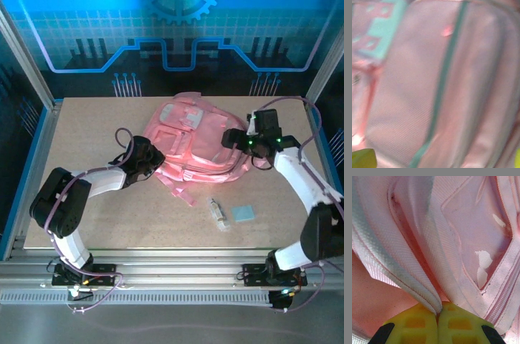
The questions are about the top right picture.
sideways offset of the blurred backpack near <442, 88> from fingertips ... 0.002 meters left
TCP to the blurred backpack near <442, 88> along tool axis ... 0.097 meters
